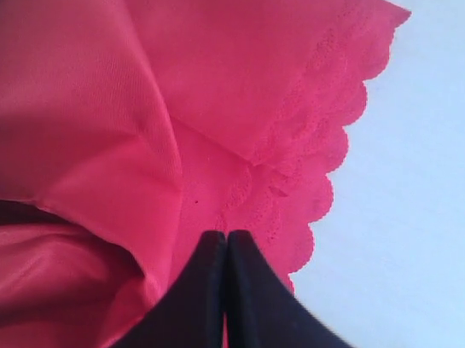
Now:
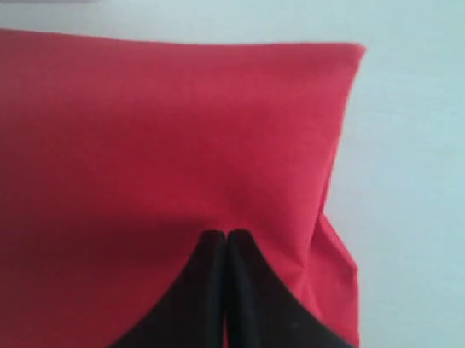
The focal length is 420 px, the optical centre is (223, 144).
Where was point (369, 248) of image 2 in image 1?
[398, 109]
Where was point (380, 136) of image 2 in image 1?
[424, 57]
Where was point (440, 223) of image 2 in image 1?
[436, 107]
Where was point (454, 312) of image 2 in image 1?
[427, 149]
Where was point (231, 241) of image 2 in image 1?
on the gripper
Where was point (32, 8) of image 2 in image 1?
out of view
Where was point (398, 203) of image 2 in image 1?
[420, 91]
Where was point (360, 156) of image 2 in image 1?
[410, 63]
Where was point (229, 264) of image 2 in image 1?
on the gripper
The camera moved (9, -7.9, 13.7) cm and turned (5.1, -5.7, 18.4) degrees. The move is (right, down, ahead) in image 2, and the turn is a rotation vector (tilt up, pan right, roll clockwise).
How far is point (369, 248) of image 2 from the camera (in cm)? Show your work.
In image 1: (398, 109)
Lens distortion: small
With the camera's turn undone = (398, 109) rotated by (-5.1, 5.7, -18.4) degrees = (432, 83)
Disparity in y = 83 − 248 = -165 px
Pixels from centre = 83 − 144 = -61 px
Depth = (focal length × move down − pixels from centre × move ahead) / disparity = (420 × (-7.9) − (-61) × 13.7) / (-165) = (-3318 − (-835.7)) / (-165) = -2482.3 / (-165) = 15.0 cm
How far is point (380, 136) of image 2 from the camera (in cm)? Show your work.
In image 1: (424, 57)
Lens distortion: small
With the camera's turn undone = (424, 57) rotated by (-5.1, 5.7, -18.4) degrees = (439, 24)
Disparity in y = 24 − 136 = -112 px
Pixels from centre = 24 − 144 = -120 px
Depth = (focal length × move down − pixels from centre × move ahead) / disparity = (420 × (-7.9) − (-120) × 13.7) / (-112) = (-3318 − (-1644)) / (-112) = -1674 / (-112) = 14.9 cm
